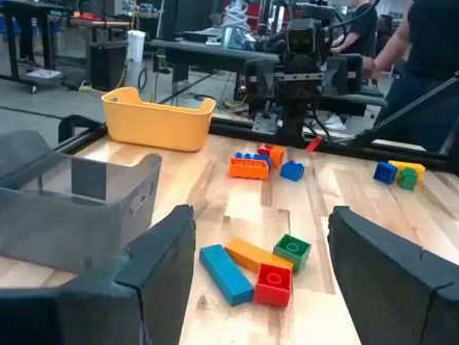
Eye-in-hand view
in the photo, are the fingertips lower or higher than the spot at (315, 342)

higher

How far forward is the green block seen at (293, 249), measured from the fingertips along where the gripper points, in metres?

0.213

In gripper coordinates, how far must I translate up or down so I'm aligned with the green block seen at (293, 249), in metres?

0.159 down

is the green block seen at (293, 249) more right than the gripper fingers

yes

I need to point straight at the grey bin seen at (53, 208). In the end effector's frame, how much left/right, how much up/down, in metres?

0.162 left, 0.079 down

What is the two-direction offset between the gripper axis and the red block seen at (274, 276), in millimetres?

30 right, 158 down

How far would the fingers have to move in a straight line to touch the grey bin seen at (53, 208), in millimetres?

238

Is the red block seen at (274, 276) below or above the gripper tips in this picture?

below

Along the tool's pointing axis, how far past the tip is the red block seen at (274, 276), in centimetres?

16.8

